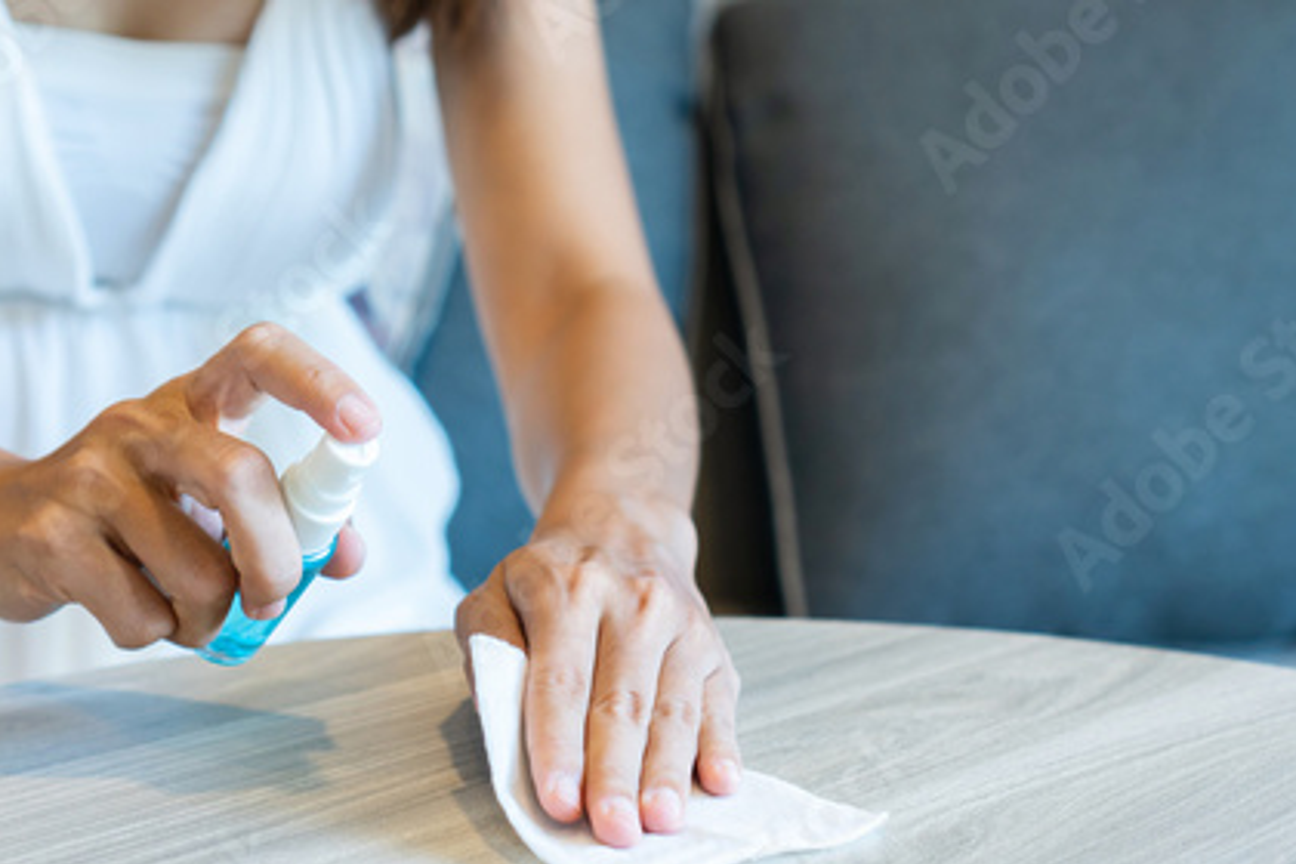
the blue spray bottle at (316, 535) estimated length: 0.112 meters
object width the blue spray bottle at (316, 535): 0.034 meters
the blue spray bottle at (316, 535) depth value: 0.997 meters
estimated depth of the crumpled white wipe at (652, 853): 0.945 meters
